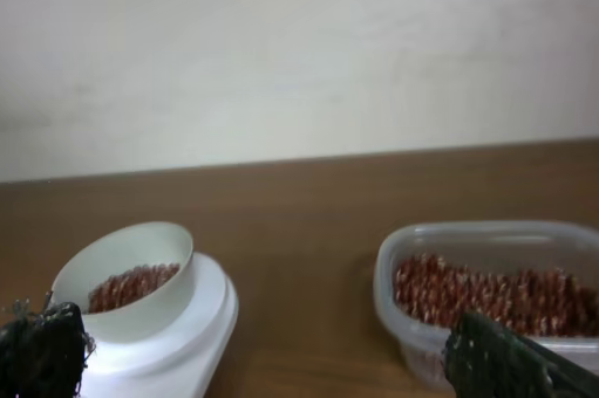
1. Specify the displacement of the fingertips to the white scale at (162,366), resolved along the gripper's left-right, up-down and forward-back axes. Give it in cm.
left 8.6, down 17.8, forward 13.6
2. Should the TCP slide left or right to align with the round white bowl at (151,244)?
left
3. From the camera, how far is the round white bowl? Give it in cm. Digits only.
37.8
